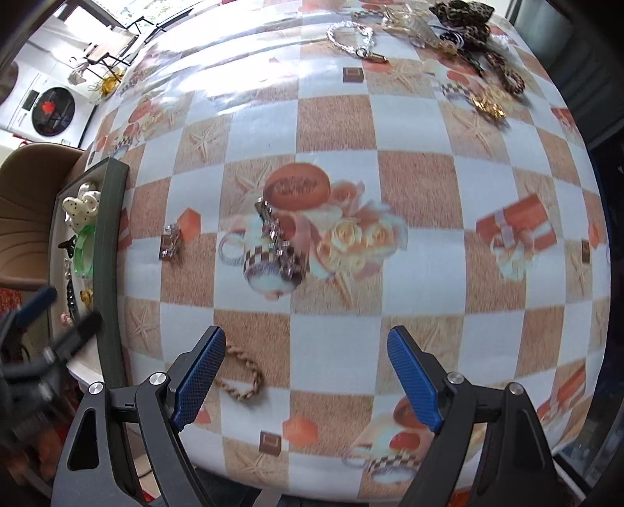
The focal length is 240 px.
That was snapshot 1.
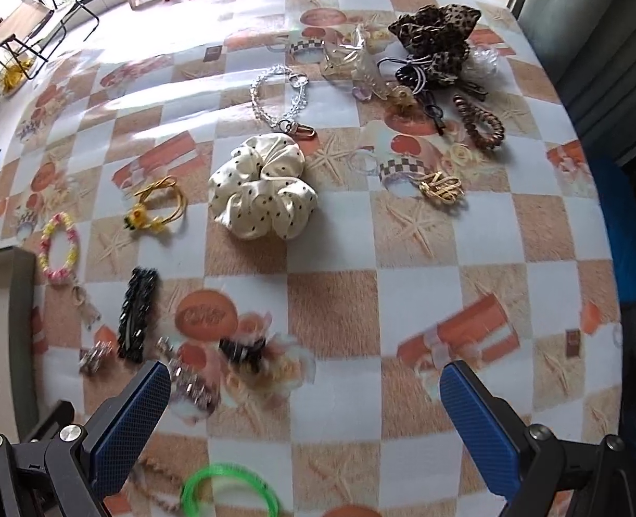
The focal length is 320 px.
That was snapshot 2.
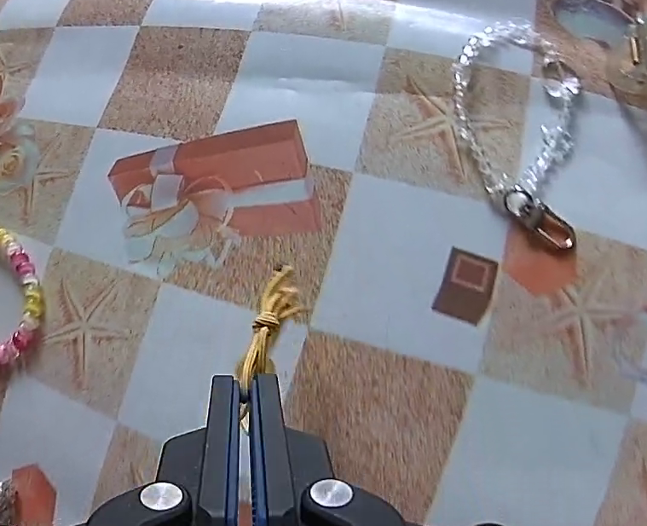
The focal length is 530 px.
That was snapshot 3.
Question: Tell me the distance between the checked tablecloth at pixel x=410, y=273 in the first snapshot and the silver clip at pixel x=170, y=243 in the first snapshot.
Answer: approximately 0.21 metres

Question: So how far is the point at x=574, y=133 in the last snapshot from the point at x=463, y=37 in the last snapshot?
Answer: approximately 0.06 metres

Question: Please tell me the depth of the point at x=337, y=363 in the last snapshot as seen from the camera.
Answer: approximately 0.19 metres

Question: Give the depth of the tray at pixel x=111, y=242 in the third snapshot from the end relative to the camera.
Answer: approximately 0.21 metres

